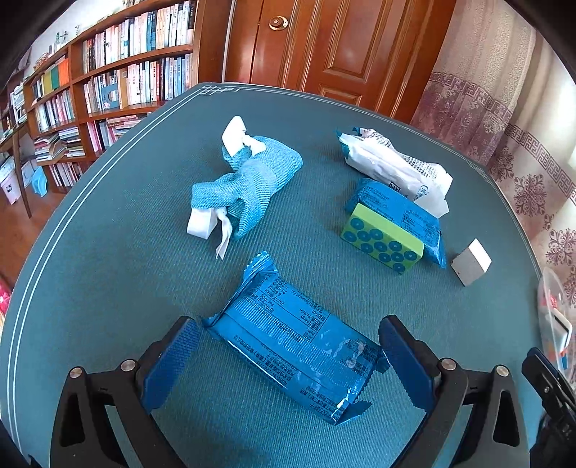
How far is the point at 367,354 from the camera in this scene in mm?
103

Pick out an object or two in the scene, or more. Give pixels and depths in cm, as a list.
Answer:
- blue snack pack [292,349]: 10.1 cm
- table [108,252]: 12.7 cm

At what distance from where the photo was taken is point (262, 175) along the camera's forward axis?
5.93 inches

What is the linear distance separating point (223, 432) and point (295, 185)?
0.640 ft

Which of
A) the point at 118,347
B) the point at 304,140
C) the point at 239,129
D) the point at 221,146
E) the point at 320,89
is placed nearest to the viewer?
the point at 118,347

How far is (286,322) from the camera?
10.8 centimetres

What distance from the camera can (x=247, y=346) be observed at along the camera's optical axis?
101mm

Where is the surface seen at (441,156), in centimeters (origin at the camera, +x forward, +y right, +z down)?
(33.8, 30.3, -19.4)

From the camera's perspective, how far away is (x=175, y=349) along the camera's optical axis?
0.082 m

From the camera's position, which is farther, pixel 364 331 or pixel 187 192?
pixel 187 192

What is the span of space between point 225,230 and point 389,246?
0.113m

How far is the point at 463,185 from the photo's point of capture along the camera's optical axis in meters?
0.292

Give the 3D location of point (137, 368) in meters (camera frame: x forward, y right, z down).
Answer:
(0.060, -0.057, 0.043)

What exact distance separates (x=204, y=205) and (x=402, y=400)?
174mm

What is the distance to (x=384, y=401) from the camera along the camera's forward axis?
105mm

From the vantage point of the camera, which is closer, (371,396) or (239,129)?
(371,396)

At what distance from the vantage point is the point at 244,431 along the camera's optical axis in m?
0.087

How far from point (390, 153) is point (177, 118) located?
0.291 meters
